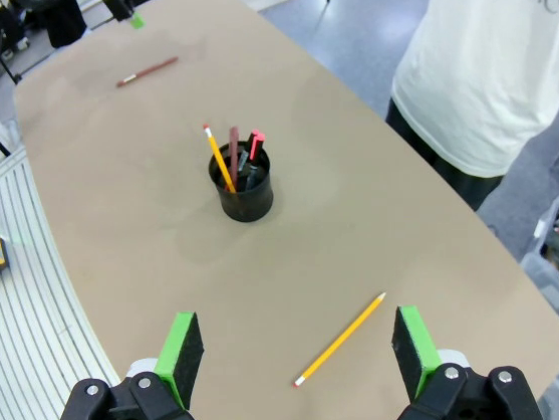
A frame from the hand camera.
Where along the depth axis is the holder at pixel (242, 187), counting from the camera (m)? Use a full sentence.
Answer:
The holder at pixel (242, 187) sits 0.521 m from the camera.
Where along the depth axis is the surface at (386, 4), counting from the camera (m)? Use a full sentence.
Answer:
The surface at (386, 4) sits 2.285 m from the camera.
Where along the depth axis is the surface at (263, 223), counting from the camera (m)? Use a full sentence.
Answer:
The surface at (263, 223) sits 0.554 m from the camera.
